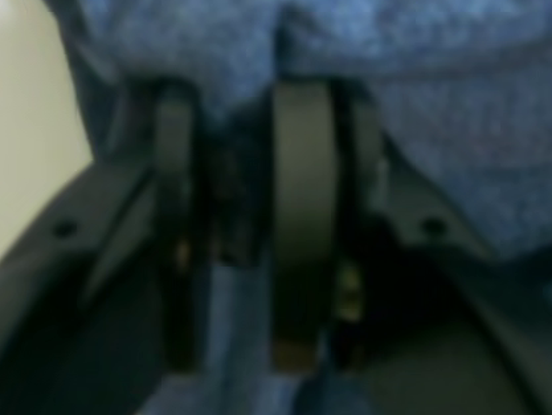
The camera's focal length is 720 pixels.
Looking at this photo, what's the depth of the surface at (421, 231)? Measure in mm. It's roughly 88 mm from the lens.
the surface at (440, 383) or the surface at (520, 3) nearer to camera The surface at (440, 383) is closer.
Is the surface at (315, 119) farther from the camera than the surface at (7, 337), or is it the other way around? the surface at (315, 119)
distance from camera to the surface at (322, 218)? Measure in mm. I'd estimate 95 mm.
